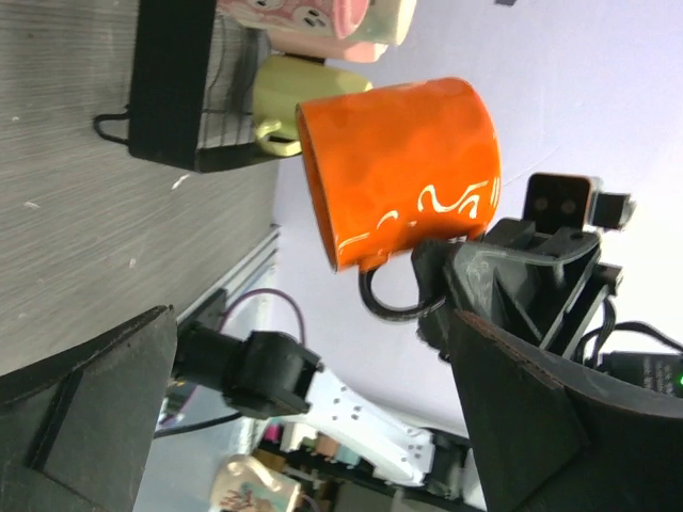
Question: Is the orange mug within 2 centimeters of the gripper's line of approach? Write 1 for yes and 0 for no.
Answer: 0

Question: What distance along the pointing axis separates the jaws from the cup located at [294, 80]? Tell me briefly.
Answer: 34.6 centimeters.

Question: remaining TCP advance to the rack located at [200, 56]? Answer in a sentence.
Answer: The rack is 18.0 centimeters ahead.

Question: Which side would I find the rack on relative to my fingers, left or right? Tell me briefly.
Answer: Confirmed: left.

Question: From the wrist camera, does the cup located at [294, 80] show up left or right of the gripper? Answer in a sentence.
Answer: I'm going with left.

